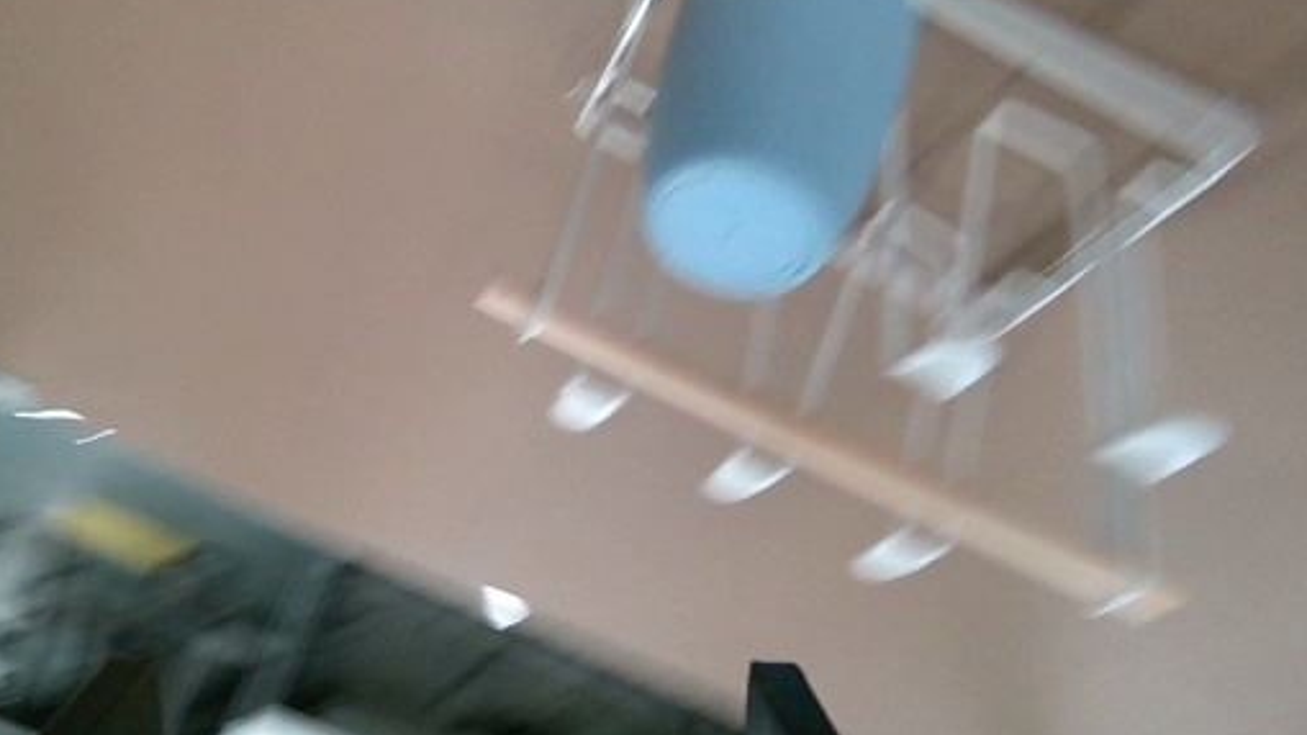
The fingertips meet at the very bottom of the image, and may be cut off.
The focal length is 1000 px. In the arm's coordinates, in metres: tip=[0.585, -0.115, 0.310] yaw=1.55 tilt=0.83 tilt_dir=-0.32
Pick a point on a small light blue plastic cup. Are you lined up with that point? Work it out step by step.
Small light blue plastic cup: pixel (776, 111)
Going straight down, the gripper lands at: (691, 50)
Error right in the image ~ 0.028 m
Error up in the image ~ 0.004 m
Image right, in the arm's axes = (cos(yaw), sin(yaw)) = (cos(1.55), sin(1.55)) = (0.021, 1.000)
Image up, in the arm's axes = (-sin(yaw), cos(yaw)) = (-1.000, 0.021)
Move = error right * image right + error up * image up = 0.028 * (0.021, 1.000) + 0.004 * (-1.000, 0.021) = (-0.003, 0.028) m
New position = tip + move = (0.585, -0.115) + (-0.003, 0.028) = (0.582, -0.087) m
Length of the move = sqrt((-0.003)**2 + 0.028**2) = 0.028 m
Lined up (within 0.02 m)? 0.028 >= 0.02, so no
